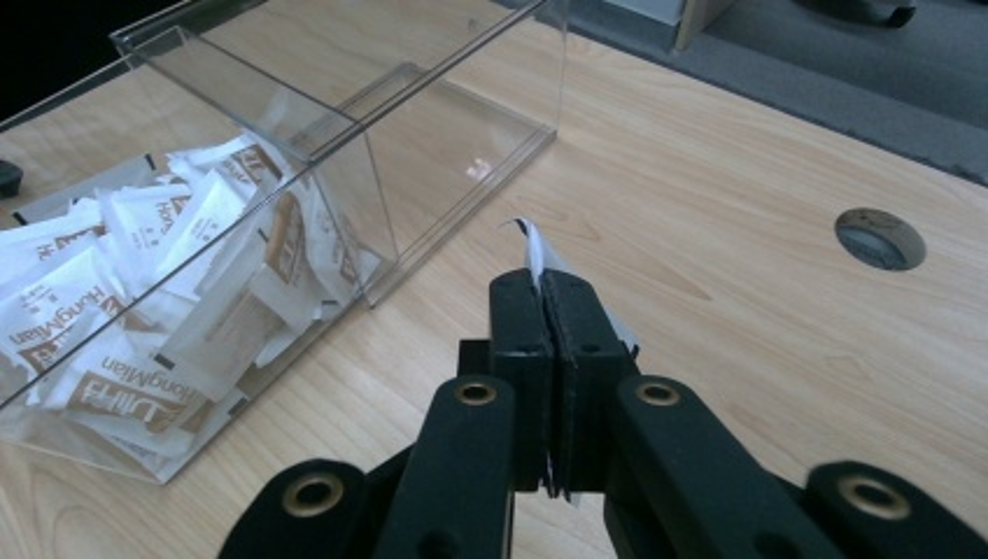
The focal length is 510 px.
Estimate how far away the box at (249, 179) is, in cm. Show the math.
Actual span ≈ 17.7 cm
Endpoints: (125, 31), (354, 304)
Span in pixels = √((354 − 125)² + (304 − 31)²) = 356 px
Depth = focal length × actual span / span in pixels = 510 × 17.7 / 356 = 25.4 cm
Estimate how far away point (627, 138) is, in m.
0.361
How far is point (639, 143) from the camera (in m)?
0.357
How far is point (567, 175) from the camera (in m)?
0.341
